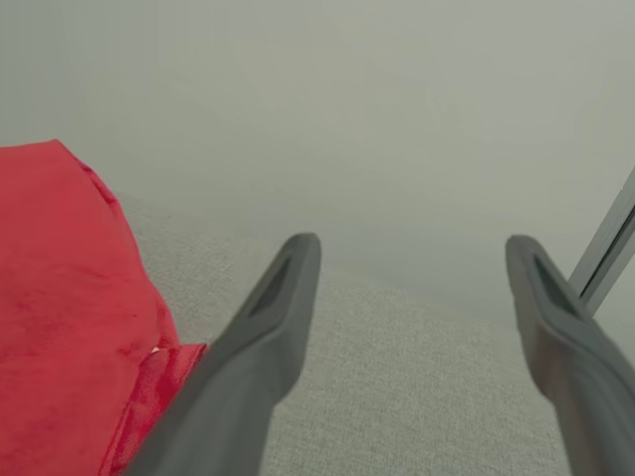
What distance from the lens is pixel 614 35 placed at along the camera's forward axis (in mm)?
543

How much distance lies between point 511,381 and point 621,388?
1.113 ft

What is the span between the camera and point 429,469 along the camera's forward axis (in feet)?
0.915

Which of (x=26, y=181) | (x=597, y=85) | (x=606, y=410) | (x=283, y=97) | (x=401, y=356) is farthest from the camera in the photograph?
(x=283, y=97)

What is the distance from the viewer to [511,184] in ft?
2.150

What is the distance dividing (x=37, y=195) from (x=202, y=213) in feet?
1.829

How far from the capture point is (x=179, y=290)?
0.377 meters

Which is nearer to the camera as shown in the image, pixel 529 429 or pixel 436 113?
pixel 529 429

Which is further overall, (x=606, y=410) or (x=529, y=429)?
(x=529, y=429)

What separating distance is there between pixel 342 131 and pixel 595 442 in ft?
2.177

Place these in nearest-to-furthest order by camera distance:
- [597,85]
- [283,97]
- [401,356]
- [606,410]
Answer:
[606,410], [401,356], [597,85], [283,97]

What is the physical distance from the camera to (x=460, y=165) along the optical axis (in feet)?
2.187

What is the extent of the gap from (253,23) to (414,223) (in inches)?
13.75

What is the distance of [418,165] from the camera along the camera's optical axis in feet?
2.247

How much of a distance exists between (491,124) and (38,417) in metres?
0.581

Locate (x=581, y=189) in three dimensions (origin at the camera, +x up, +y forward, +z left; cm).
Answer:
(6.7, 62.8, -36.3)

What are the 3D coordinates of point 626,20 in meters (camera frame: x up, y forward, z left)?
(0.268, 0.532, -0.374)

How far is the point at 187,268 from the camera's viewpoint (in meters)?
0.408

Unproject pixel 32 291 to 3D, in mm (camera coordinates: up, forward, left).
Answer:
(-22, 230, 113)

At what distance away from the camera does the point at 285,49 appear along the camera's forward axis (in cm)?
67.7

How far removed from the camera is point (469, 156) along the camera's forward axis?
0.658 metres

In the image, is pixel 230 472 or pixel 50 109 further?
pixel 50 109

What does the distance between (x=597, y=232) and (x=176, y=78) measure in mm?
636
